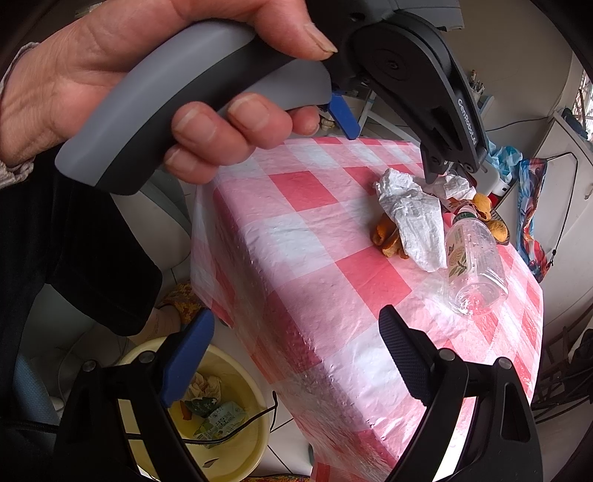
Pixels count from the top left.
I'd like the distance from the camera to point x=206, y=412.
It's 35.4 cm away.

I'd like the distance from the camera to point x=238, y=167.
It's 21.7 cm away.

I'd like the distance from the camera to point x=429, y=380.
It's 6.0 cm away.

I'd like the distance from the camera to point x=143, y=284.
It's 28.8 cm away.

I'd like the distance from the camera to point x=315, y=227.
It's 19.3 cm away.

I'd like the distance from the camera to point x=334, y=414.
It's 12.7 cm away.

